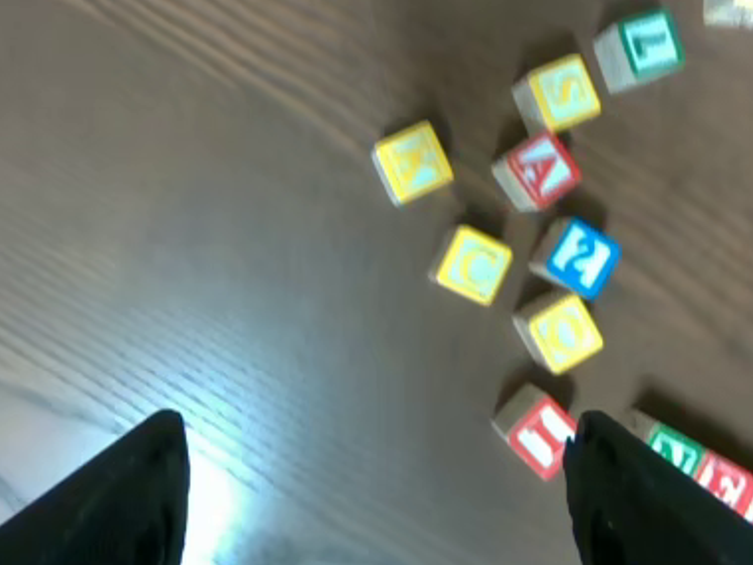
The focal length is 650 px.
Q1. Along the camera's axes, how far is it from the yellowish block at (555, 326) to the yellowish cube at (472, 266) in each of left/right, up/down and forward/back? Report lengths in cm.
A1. 4.1 cm left; 2.9 cm up; 0.1 cm back

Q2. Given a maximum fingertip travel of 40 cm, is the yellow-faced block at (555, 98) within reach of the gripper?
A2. yes

